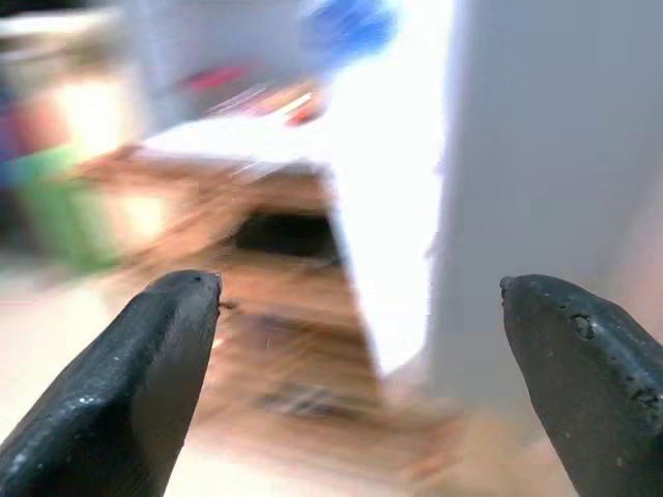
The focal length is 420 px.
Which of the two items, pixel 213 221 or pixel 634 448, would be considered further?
pixel 213 221

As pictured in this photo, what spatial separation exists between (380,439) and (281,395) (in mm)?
231

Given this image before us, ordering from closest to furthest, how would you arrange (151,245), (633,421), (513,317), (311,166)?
(633,421) → (513,317) → (311,166) → (151,245)

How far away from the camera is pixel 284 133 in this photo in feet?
1.937

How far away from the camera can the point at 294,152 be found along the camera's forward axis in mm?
557

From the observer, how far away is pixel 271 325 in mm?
838

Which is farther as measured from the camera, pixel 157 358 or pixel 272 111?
pixel 272 111

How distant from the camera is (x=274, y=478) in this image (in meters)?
0.826

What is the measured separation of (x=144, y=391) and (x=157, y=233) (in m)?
0.802

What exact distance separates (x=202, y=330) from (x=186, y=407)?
0.015 metres

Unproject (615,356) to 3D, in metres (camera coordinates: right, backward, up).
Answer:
(0.044, -0.064, -0.018)

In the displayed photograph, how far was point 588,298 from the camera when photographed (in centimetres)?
7.7

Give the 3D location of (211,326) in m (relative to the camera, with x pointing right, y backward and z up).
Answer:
(-0.027, -0.094, -0.019)

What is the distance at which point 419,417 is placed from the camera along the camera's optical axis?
824 millimetres

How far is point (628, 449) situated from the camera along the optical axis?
0.205 feet

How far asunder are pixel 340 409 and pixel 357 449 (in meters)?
0.087

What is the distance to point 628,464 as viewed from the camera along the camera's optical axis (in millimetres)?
63

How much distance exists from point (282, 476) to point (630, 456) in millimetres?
892

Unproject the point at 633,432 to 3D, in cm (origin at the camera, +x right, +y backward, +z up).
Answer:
(4.4, -6.1, -2.8)

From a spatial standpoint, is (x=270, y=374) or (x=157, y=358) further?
(x=270, y=374)

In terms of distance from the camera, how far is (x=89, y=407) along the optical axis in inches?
2.19

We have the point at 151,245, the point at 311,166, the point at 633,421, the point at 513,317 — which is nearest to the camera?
the point at 633,421
